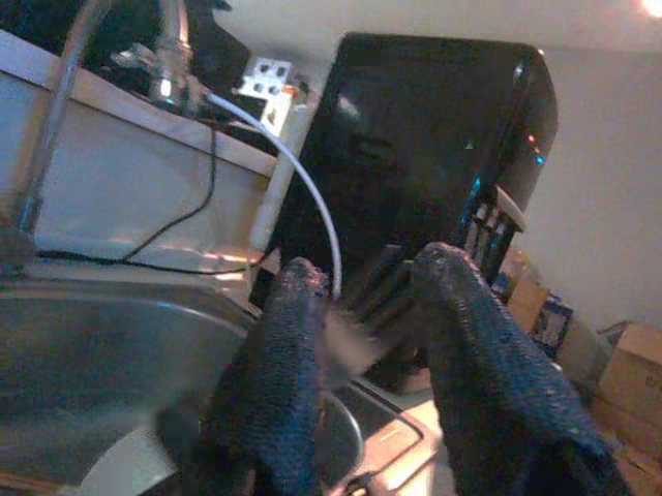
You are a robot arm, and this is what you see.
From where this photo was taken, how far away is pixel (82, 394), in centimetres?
The camera is 49.4 centimetres from pixel (82, 394).

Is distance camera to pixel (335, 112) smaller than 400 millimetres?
No

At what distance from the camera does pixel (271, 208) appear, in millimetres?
Around 652 millimetres.

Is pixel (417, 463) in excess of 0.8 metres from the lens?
No

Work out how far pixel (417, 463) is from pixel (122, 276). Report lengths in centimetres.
It's about 42.9 centimetres.

